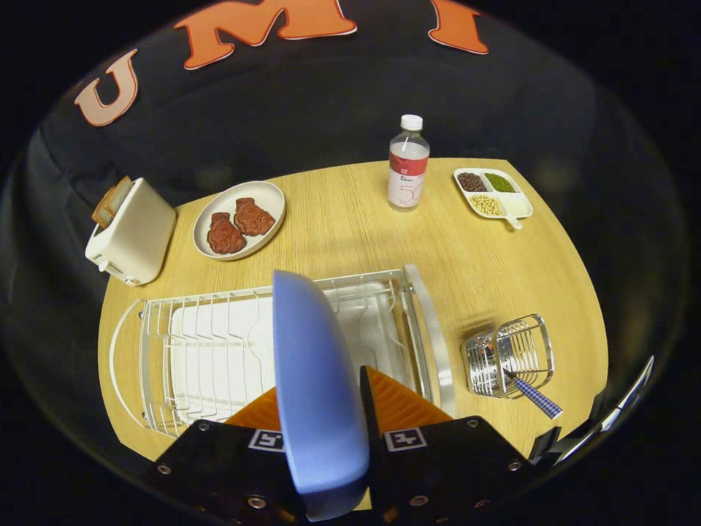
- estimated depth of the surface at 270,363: 275 millimeters.
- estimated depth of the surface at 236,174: 533 millimeters.
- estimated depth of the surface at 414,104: 388 millimeters.
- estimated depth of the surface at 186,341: 291 millimeters.
